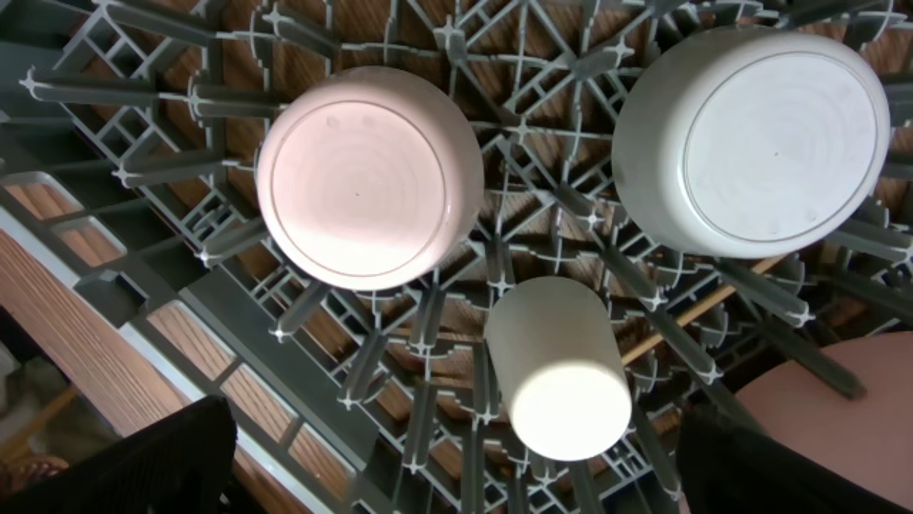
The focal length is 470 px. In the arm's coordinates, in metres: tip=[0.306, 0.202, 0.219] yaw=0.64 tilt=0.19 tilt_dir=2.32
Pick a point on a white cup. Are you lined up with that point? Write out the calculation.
White cup: at (549, 337)
Going straight down, the gripper lands at: (462, 250)
Offset right in the image ≈ 0.044 m
Offset up in the image ≈ -0.039 m
Image right, in the arm's axes = (cos(yaw), sin(yaw)) = (cos(0.64), sin(0.64)) = (0.802, 0.597)
Image up, in the arm's axes = (-sin(yaw), cos(yaw)) = (-0.597, 0.802)
Move = offset right × image right + offset up × image up = 0.044 × (0.802, 0.597) + (-0.039) × (-0.597, 0.802) = (0.059, -0.005) m
Target = tip + move = (0.306, 0.202) + (0.059, -0.005) = (0.365, 0.197) m
Distance to move = √(0.059² + (-0.005)²) = 0.059 m
Lined up (within 0.02 m)? 0.059 ≥ 0.02, so no
